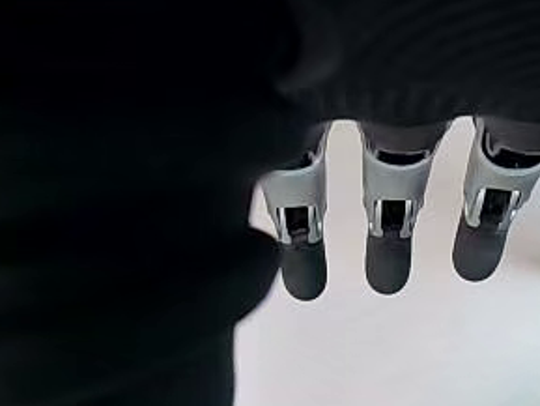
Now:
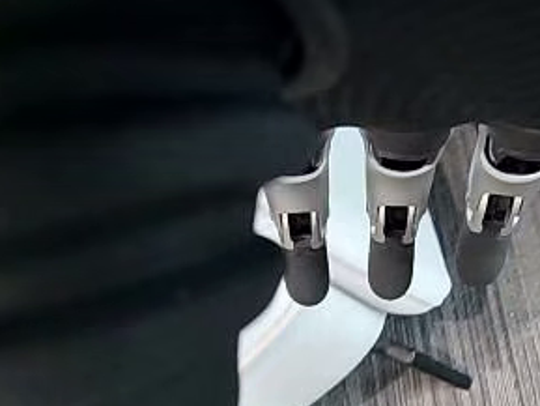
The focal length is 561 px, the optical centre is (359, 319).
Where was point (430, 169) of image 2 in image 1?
on the gripper
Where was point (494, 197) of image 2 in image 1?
on the gripper
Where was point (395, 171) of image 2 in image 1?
on the gripper
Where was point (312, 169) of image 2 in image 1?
on the gripper
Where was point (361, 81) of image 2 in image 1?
on the gripper
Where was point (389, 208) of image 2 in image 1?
on the gripper
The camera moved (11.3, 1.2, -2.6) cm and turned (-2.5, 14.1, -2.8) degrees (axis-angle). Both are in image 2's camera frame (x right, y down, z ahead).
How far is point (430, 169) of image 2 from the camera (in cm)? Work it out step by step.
Match in image 1: it moves with the camera, so can't triangulate
Depth by eye ≈ 13.4 cm
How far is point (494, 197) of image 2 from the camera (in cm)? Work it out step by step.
Match in image 1: it moves with the camera, so can't triangulate
Depth by eye ≈ 13.7 cm
